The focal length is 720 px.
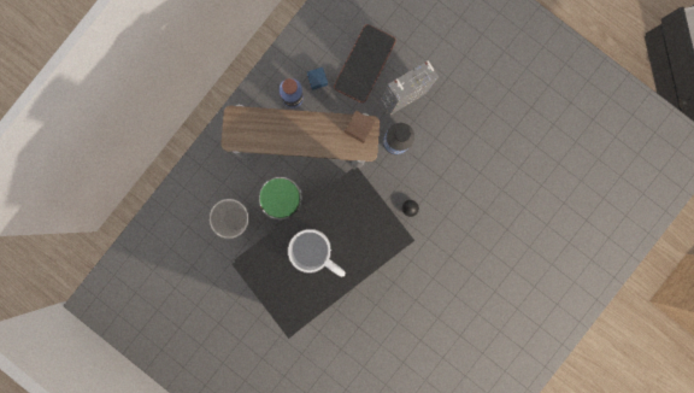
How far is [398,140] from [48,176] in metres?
0.87

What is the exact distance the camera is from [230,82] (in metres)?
2.45

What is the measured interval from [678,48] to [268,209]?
141.7 cm

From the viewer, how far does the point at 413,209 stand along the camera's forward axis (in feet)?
4.97

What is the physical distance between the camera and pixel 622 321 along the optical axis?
245.7 centimetres

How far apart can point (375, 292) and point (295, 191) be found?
0.962 ft

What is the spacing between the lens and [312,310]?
1244mm

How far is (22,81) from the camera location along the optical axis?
7.961 ft

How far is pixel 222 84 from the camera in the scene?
2.44 metres

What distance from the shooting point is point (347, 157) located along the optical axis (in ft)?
4.47

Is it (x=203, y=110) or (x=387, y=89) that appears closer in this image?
(x=387, y=89)

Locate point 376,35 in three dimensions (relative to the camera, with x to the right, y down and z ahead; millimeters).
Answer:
(63, -346, 1551)

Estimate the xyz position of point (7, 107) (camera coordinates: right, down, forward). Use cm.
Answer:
(-116.4, -30.4, 242.2)

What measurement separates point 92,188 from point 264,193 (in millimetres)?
856

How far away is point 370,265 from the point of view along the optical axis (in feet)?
4.10

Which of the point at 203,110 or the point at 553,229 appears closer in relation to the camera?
the point at 553,229

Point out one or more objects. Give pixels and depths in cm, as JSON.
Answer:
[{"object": "bottle", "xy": [290, 93], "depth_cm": 142.0}, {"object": "phone", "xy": [364, 63], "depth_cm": 154.9}, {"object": "box", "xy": [409, 87], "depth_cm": 137.1}]
